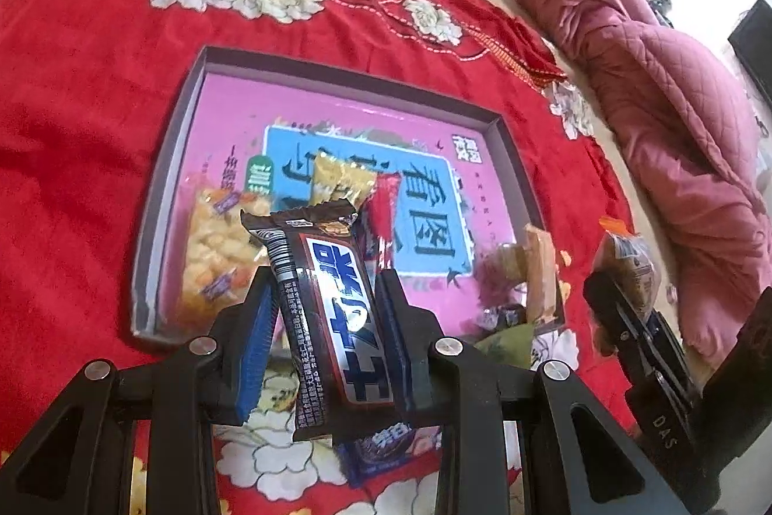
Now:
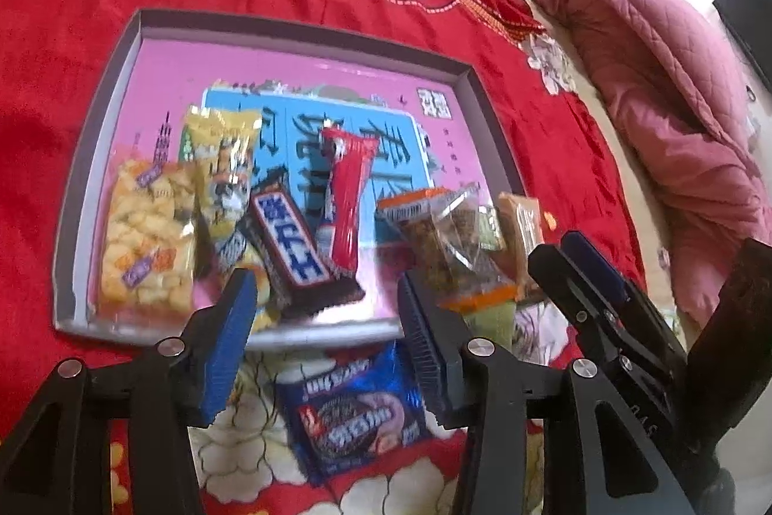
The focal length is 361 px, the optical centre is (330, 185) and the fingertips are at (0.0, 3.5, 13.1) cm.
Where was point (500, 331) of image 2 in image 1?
[519, 354]
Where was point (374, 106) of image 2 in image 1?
[414, 150]
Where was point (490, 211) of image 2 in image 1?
[513, 248]
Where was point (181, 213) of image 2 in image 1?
[254, 238]
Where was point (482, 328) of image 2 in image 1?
[504, 350]
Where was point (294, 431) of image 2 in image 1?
[340, 434]
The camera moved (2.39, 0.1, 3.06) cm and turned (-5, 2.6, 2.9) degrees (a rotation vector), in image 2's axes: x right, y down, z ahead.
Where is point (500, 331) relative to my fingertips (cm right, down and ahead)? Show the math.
Same point in image 1: (519, 354)
Lens distortion: too large to triangulate
Depth by eye ≈ 17.6 cm
Right of the camera ≈ 9.7 cm
Down from the camera ≈ 8.3 cm
Offset = (right, down, depth) - fingertips = (9.7, 8.3, 17.6) - (0.0, 3.5, 13.1) = (9.7, 4.8, 4.5) cm
Between the fingers? no
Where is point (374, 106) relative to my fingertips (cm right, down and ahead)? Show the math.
Same point in image 1: (414, 150)
Lens distortion: too large to triangulate
Depth by eye ≈ 28.7 cm
Right of the camera ≈ 3.6 cm
Down from the camera ≈ -6.4 cm
Offset = (right, down, depth) - fingertips = (3.6, -6.4, 28.7) - (0.0, 3.5, 13.1) = (3.6, -9.9, 15.6) cm
Between the fingers? no
